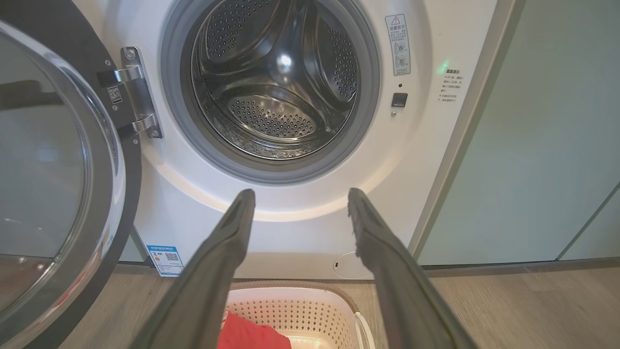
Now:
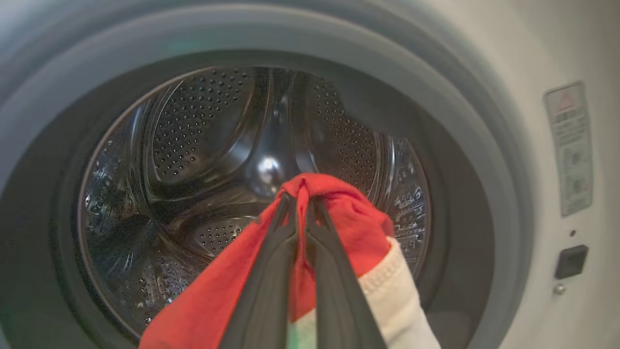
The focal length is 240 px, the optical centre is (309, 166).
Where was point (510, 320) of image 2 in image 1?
[370, 122]
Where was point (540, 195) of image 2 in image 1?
[383, 62]
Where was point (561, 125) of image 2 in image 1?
[393, 31]
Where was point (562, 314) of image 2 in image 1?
[396, 126]
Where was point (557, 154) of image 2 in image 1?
[391, 45]
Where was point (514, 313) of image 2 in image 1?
[372, 119]
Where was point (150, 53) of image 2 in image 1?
out of view
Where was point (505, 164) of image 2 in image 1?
[366, 45]
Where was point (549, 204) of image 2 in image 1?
[387, 68]
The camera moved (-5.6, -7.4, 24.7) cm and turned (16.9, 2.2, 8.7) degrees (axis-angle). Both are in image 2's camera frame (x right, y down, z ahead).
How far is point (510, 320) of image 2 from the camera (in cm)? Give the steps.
Match in image 1: (370, 122)
Lens distortion: too large to triangulate
Depth by eye: about 15.6 cm
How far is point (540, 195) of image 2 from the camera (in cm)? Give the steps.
Match in image 1: (383, 62)
Lens distortion: too large to triangulate
Depth by eye: about 13.3 cm
